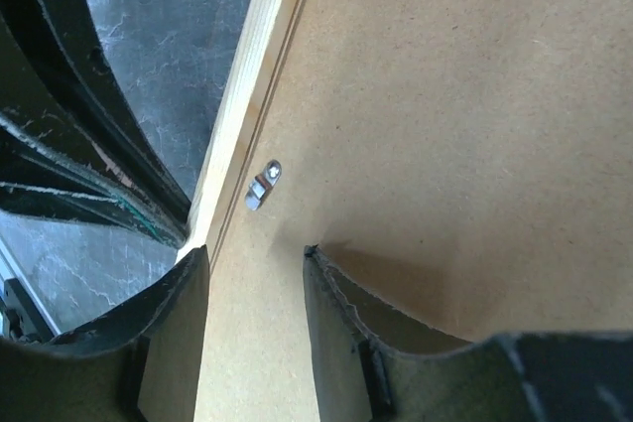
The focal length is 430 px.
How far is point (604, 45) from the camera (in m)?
0.098
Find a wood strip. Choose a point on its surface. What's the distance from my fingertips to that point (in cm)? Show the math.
Where the fingertips would meet: at (255, 256), depth ~ 15.0 cm
Wood strip: at (251, 60), depth ~ 15.4 cm
Ahead = object depth - fingertip depth = 15.4 - 15.0 = 0.4 cm
Right of the fingertips ~ -0.1 cm
Down from the fingertips ~ -7.0 cm
Distance = sqrt(ahead**2 + right**2 + down**2) = sqrt(0.4**2 + (-0.1)**2 + (-7.0)**2) = 7.0 cm
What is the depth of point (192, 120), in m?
0.209
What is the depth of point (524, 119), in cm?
10.9
